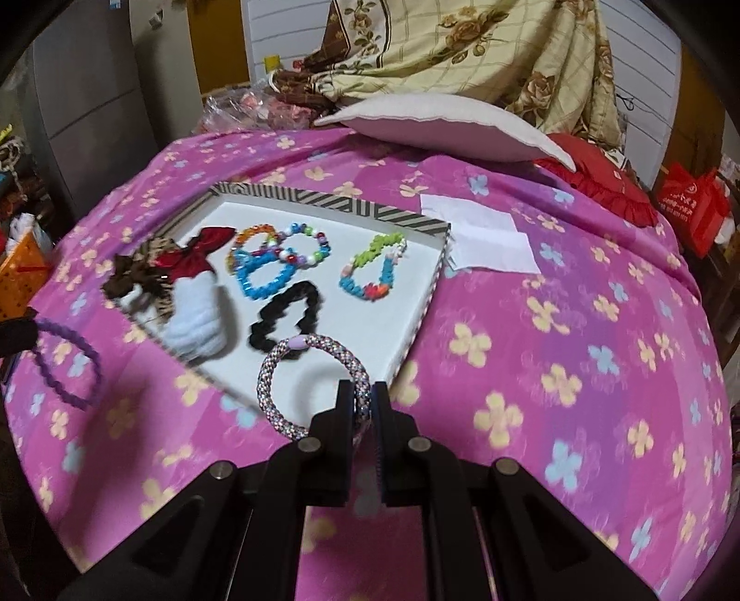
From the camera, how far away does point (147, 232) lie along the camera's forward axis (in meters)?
0.344

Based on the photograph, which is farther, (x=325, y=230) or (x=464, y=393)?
(x=325, y=230)

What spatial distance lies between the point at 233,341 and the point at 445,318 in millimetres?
181

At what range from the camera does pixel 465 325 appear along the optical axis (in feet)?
0.748

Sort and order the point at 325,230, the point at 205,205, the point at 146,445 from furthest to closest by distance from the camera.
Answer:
the point at 205,205, the point at 325,230, the point at 146,445

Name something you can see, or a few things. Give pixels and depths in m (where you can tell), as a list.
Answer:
- striped-rim white tray (430, 287)
- black scrunchie (285, 315): 0.238 m
- red bag (699, 204)
- red frilled cushion (597, 185)
- pillow (444, 125): 0.348 m
- glittery pink-white bangle (296, 365)

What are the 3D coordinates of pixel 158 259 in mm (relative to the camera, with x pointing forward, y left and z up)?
(256, 223, 64)

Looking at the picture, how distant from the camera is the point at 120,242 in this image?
0.324 m

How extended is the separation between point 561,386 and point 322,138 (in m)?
0.584

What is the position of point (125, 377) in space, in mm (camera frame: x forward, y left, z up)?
(202, 224, -59)

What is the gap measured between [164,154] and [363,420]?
2.829 ft

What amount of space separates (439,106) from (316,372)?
0.434 m

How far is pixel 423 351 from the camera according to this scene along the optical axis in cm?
21.3

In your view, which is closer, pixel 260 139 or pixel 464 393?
pixel 464 393

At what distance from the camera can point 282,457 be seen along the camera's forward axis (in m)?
0.071

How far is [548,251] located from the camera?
292mm

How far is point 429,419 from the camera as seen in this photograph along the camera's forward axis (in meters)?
0.181

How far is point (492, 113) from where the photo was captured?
33.3 centimetres
